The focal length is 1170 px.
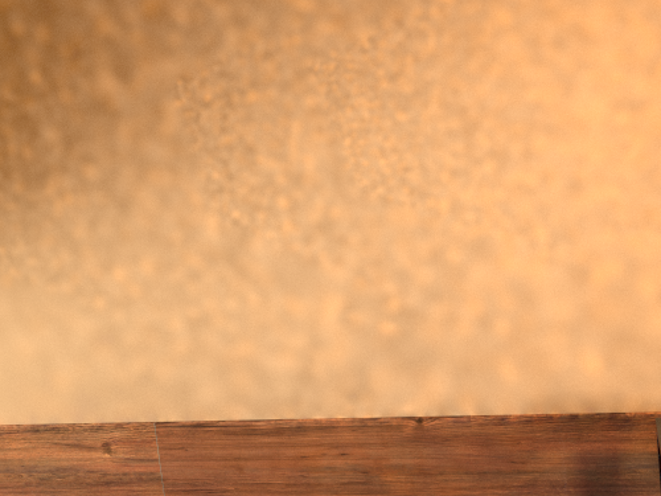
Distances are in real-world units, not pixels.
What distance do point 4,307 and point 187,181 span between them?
75 cm

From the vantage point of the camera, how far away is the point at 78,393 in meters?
3.67

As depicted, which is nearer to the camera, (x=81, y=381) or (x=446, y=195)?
(x=446, y=195)

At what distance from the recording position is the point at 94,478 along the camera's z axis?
12.2 feet

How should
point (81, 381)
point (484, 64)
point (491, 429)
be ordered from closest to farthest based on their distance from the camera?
point (484, 64) < point (491, 429) < point (81, 381)

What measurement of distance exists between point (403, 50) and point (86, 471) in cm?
166

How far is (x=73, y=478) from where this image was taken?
3.73 metres

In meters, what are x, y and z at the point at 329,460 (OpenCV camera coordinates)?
(0.00, 0.63, 3.53)

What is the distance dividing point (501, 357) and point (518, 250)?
1.03 ft

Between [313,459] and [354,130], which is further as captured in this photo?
[313,459]

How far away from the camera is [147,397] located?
362 cm

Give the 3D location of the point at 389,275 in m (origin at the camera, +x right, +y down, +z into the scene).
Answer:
(0.17, 0.08, 3.38)

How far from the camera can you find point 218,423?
3.58 metres

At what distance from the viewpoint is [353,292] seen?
3411 millimetres

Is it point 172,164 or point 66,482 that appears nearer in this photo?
point 172,164

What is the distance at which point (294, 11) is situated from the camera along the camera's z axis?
3260 mm

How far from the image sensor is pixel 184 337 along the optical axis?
3552 mm

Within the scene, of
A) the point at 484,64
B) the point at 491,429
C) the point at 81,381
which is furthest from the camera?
the point at 81,381

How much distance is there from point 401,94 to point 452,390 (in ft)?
2.83

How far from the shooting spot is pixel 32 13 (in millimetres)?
3417

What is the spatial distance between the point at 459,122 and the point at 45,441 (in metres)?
1.66

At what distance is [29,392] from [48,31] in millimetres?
1147

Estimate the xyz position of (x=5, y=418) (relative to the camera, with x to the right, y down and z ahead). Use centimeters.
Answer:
(-105, 55, 374)
